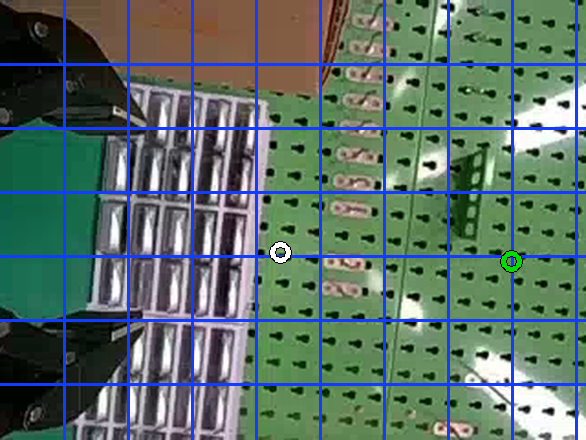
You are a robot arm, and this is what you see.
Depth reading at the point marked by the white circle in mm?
702 mm
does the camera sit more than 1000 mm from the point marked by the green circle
No
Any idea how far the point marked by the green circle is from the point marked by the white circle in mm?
422 mm
